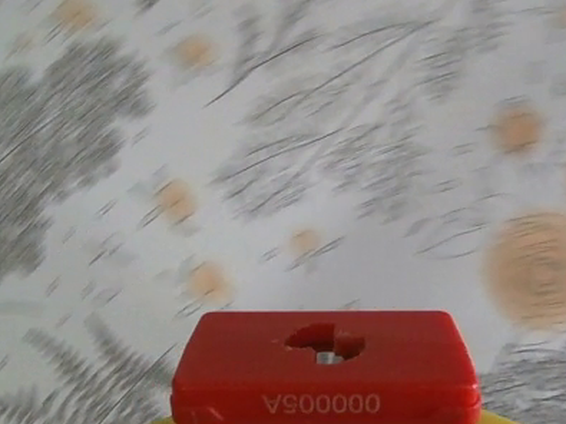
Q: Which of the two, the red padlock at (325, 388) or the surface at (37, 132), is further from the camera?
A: the surface at (37, 132)
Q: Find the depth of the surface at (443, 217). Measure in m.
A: approx. 0.21 m
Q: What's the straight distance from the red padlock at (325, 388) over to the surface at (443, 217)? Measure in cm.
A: approx. 15 cm
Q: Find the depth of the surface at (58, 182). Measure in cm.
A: approx. 24 cm
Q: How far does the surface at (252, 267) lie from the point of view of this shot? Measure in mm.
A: approx. 218 mm
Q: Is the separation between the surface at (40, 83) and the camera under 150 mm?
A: no
